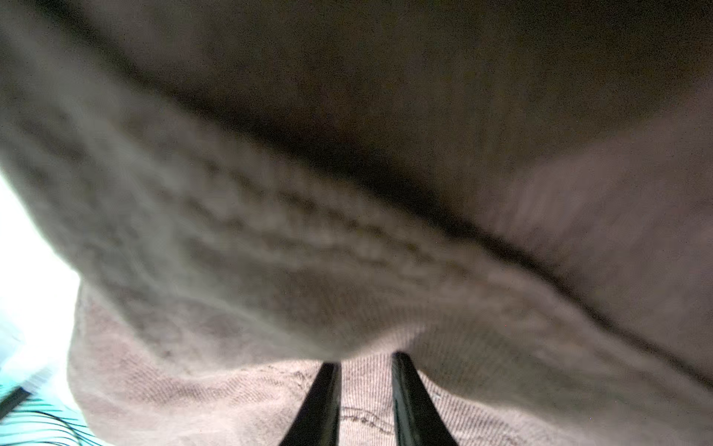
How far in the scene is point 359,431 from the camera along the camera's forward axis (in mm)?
133

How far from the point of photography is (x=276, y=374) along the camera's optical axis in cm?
12.8

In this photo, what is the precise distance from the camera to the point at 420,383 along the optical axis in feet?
0.258

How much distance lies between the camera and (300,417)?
0.221 ft

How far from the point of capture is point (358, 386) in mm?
118

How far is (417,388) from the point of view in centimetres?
7.6

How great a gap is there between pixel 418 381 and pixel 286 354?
60 mm

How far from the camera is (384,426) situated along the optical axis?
0.129 meters

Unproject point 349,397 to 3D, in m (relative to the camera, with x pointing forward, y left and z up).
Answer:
(0.122, 0.009, -0.081)

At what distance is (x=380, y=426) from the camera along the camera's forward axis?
0.423 feet

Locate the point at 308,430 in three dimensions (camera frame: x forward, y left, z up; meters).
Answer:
(0.063, 0.015, -0.050)

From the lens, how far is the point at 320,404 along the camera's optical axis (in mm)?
70

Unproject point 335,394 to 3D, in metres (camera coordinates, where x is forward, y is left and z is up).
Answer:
(0.082, 0.010, -0.053)
